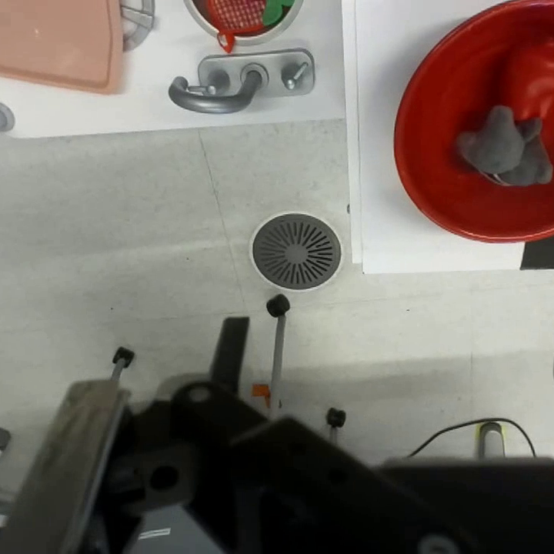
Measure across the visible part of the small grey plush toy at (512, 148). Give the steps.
True size: about 5.9 cm
Opposite edges: (470, 132), (551, 163)
Size in pixels = sqrt((551 - 470)^2 + (163 - 132)^2) = 87 px
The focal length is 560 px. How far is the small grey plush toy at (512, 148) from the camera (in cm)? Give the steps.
Depth = focal length * true size / size in pixels = 560 * 5.9 / 87 = 38.0 cm
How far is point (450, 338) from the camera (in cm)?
160.1
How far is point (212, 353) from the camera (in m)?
1.71
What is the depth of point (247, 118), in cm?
82.1
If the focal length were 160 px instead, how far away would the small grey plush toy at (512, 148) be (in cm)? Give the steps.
Depth = focal length * true size / size in pixels = 160 * 5.9 / 87 = 10.9 cm
